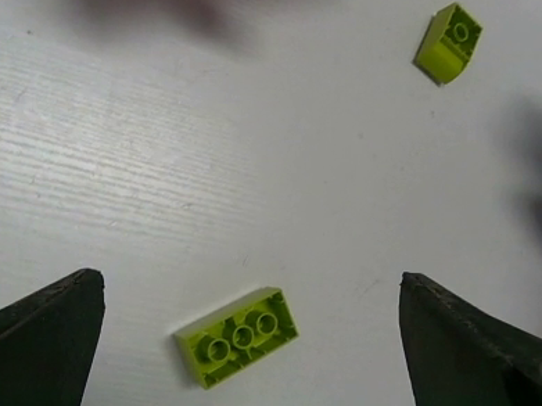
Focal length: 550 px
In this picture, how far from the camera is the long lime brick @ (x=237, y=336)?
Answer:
Its depth is about 312 mm.
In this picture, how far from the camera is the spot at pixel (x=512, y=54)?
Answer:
Its depth is about 459 mm.
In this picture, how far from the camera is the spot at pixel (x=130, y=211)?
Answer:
Its depth is about 302 mm.
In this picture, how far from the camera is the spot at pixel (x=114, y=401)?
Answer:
Its depth is about 288 mm.
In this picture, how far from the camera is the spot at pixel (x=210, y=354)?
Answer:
Its depth is about 293 mm.
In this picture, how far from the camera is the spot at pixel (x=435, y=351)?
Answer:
Its depth is about 114 mm.
